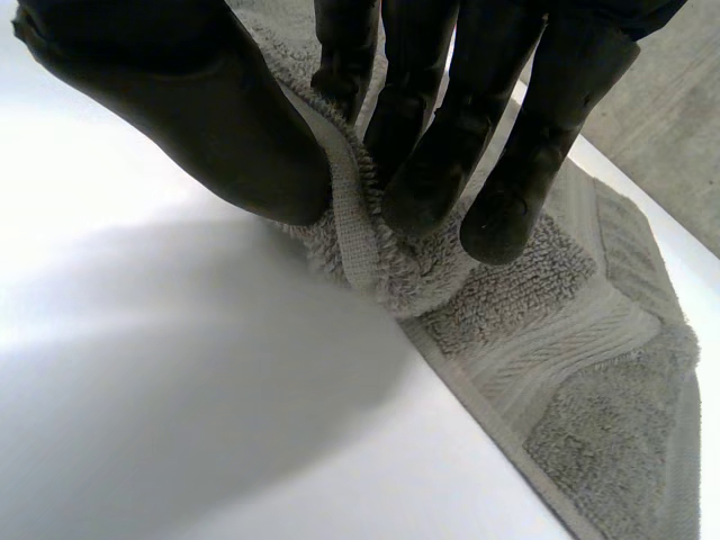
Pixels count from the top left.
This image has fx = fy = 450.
Along the camera's viewing axis, the point at (477, 488) is 5.1 in out.
The point at (709, 187) and the point at (61, 228) are 26.1 in apart.
The point at (709, 187) sits 21.0 in from the camera.
The point at (91, 413) and the point at (293, 414) are 1.9 in apart.
The depth at the point at (158, 389) is 4.4 in.
Depth-wise, of the point at (91, 413) and the point at (61, 228), the nearer is the point at (91, 413).
The point at (293, 414) is at a depth of 4.7 in.
In camera coordinates, the point at (156, 383) has a depth of 4.4 in.
